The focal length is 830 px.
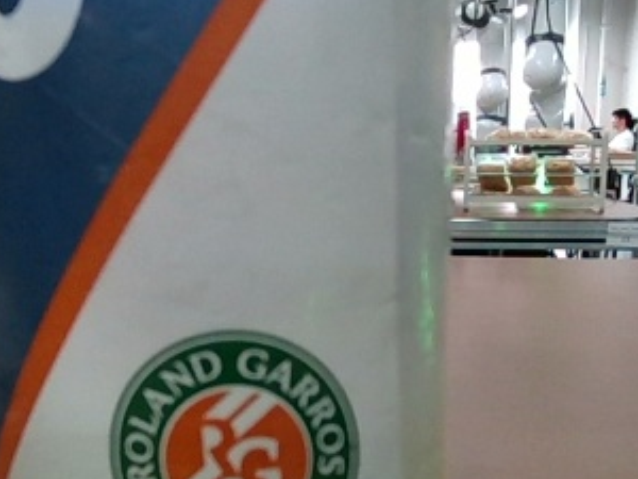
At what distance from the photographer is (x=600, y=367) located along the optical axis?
595mm

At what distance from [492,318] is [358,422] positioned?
0.680m

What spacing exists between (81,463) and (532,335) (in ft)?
2.079

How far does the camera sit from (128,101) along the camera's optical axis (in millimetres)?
92

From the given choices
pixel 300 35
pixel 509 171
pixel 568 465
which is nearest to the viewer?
pixel 300 35

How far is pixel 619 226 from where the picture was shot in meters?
1.755

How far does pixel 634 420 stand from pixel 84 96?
455mm

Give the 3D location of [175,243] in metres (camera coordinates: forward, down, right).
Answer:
(0.095, 0.001, -0.017)

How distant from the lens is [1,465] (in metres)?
0.107

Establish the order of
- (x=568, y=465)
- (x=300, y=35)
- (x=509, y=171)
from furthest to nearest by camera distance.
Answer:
(x=509, y=171), (x=568, y=465), (x=300, y=35)

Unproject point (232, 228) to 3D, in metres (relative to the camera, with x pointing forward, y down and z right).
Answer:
(0.095, -0.001, -0.010)

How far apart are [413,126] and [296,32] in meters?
0.020

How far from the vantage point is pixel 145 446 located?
0.098 m

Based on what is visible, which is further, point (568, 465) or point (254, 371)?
point (568, 465)

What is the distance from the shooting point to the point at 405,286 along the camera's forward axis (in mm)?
106

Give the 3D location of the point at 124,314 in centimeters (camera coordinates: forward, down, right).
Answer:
(9.6, 0.9, -2.3)

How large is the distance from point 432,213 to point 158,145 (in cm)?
3.7

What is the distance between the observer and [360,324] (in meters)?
0.103

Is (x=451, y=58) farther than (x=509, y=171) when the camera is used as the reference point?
No

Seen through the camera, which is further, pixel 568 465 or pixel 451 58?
pixel 568 465

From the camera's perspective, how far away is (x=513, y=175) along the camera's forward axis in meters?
2.016

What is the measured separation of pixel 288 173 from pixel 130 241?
0.020m

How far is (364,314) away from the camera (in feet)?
0.337
